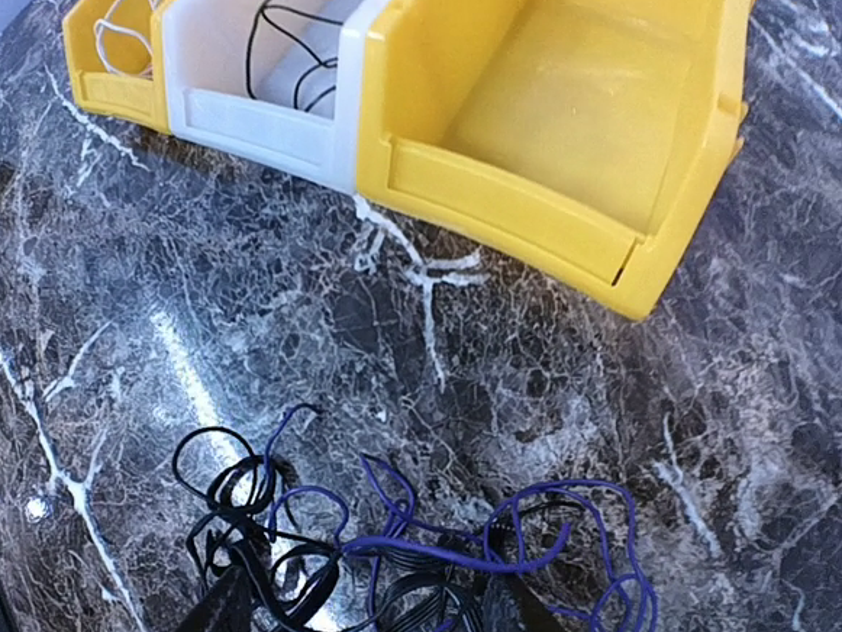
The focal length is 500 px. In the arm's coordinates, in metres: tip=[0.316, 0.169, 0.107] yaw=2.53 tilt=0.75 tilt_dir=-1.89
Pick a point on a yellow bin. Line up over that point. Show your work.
Yellow bin: at (555, 126)
Spot straight below the gripper: (431, 535)
Offset right in the picture ≈ 0.065 m
Offset up in the picture ≈ 0.170 m
Picture right, in the arm's axes = (cos(yaw), sin(yaw)) = (cos(2.53), sin(2.53)) = (-0.819, 0.574)
Picture up, in the arm's axes = (-sin(yaw), cos(yaw)) = (-0.574, -0.819)
Move = offset right * picture right + offset up * picture up = 0.065 * (-0.819, 0.574) + 0.170 * (-0.574, -0.819) = (-0.151, -0.102) m
Target = tip + move = (0.316, 0.169) + (-0.151, -0.102) = (0.165, 0.067) m
Distance to move = sqrt((-0.151)^2 + (-0.102)^2) = 0.182 m
Already lined up (within 0.02 m)? 0.182 >= 0.02, so no
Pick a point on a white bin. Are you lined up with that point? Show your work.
White bin: at (207, 22)
Spot straight below the gripper: (431, 535)
Offset right in the picture ≈ -0.091 m
Offset up in the picture ≈ 0.233 m
Picture right, in the arm's axes = (cos(yaw), sin(yaw)) = (cos(2.53), sin(2.53)) = (-0.819, 0.574)
Picture up, in the arm's axes = (-sin(yaw), cos(yaw)) = (-0.574, -0.819)
Move = offset right * picture right + offset up * picture up = -0.091 * (-0.819, 0.574) + 0.233 * (-0.574, -0.819) = (-0.059, -0.243) m
Target = tip + move = (0.316, 0.169) + (-0.059, -0.243) = (0.257, -0.074) m
Distance to move = sqrt((-0.059)^2 + (-0.243)^2) = 0.250 m
Lined up (within 0.02 m)? 0.250 >= 0.02, so no
